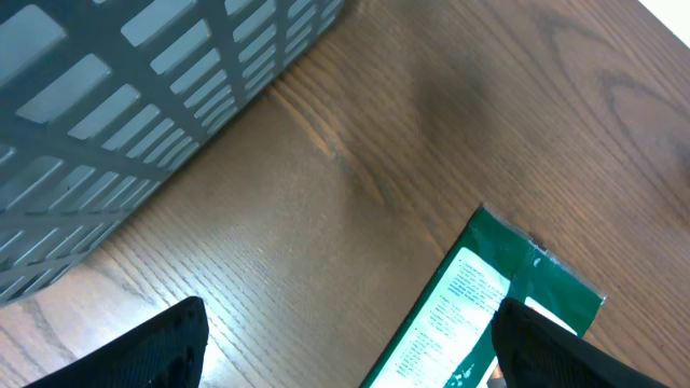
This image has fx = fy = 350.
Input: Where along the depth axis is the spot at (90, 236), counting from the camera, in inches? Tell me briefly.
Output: Looks like 8.1 inches.
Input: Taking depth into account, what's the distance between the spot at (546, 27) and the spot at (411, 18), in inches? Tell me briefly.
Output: Best guess: 5.6 inches.
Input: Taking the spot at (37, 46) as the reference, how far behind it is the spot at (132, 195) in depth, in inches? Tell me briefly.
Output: Depth difference is 5.0 inches.
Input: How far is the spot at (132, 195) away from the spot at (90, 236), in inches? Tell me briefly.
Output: approx 1.3 inches
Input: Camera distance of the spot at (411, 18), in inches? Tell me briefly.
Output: Estimated at 12.9 inches.
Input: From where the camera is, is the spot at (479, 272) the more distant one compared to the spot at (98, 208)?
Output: yes
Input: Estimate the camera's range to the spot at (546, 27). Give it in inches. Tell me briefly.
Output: The depth is 13.8 inches.
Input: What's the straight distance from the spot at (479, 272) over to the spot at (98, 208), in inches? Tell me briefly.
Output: That's roughly 10.9 inches.
